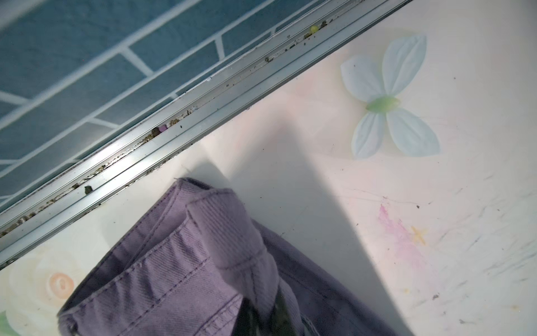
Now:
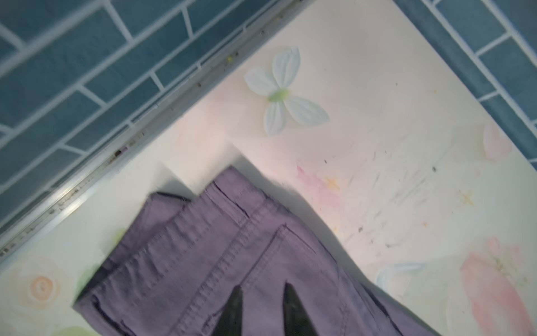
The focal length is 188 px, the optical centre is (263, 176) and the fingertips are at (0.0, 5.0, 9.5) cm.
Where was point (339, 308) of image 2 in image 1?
out of view
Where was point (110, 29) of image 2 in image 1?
out of view
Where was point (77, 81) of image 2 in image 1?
[121, 41]
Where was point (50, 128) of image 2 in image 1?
[80, 100]
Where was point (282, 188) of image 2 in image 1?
[356, 229]
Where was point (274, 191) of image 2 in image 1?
[344, 230]
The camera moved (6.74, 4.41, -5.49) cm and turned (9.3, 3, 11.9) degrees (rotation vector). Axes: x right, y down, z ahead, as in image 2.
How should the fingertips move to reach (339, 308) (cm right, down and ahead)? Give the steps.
Same point in image 1: out of view, so can't triangulate
Estimated depth ≈ 22.6 cm
Right of the camera ≈ 9.2 cm
Down from the camera ≈ 14.8 cm
Offset = (right, down, depth) - fingertips = (9.2, 14.8, 22.6) - (0.0, 5.0, 9.5) = (9.2, 9.8, 13.1) cm
Between the fingers? no
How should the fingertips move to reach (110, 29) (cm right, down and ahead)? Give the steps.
Same point in image 1: out of view, so can't triangulate
Estimated depth ≈ 16.2 cm
Right of the camera ≈ -13.2 cm
Down from the camera ≈ -11.9 cm
Offset = (right, down, depth) - fingertips = (-13.2, -11.9, 16.2) - (0.0, 5.0, 9.5) = (-13.2, -16.9, 6.7) cm
Between the fingers? no
